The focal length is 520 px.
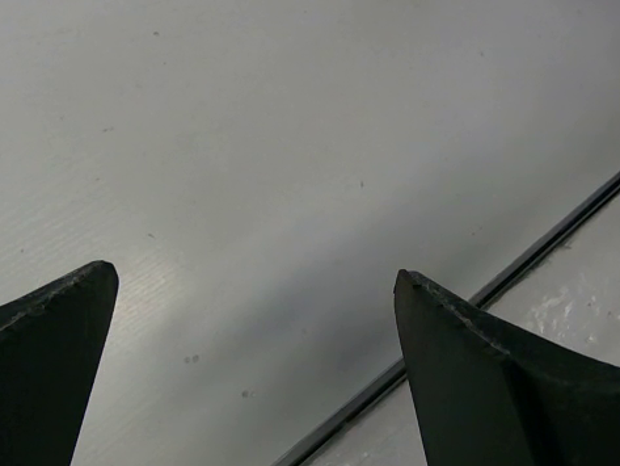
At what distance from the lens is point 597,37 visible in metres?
0.428

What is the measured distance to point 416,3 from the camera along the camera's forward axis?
1.301ft

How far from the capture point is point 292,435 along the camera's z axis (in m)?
0.328

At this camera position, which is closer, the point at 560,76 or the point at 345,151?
the point at 345,151

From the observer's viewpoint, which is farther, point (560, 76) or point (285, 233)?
point (560, 76)

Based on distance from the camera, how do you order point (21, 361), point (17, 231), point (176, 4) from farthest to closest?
point (176, 4) → point (17, 231) → point (21, 361)

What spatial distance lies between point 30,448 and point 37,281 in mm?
238

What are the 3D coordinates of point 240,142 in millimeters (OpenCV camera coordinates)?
(-48, -62, 349)

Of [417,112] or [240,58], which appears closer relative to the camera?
[240,58]

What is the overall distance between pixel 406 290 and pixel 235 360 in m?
0.212

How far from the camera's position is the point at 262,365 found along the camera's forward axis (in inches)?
13.00

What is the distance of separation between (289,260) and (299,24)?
173mm

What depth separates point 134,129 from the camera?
0.334 meters

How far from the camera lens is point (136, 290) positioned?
31.9 cm

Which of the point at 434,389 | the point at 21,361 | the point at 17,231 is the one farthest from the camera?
the point at 17,231

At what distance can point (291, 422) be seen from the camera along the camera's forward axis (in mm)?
329

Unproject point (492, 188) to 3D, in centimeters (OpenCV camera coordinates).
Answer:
(13.3, -3.3, 38.5)

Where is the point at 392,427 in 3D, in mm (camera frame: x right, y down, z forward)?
(53, 125, 339)

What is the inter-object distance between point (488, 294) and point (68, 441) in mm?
312

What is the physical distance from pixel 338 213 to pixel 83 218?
0.169 m

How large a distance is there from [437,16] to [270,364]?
287mm

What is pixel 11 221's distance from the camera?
30.9 cm

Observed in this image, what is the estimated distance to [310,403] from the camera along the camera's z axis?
1.092 ft
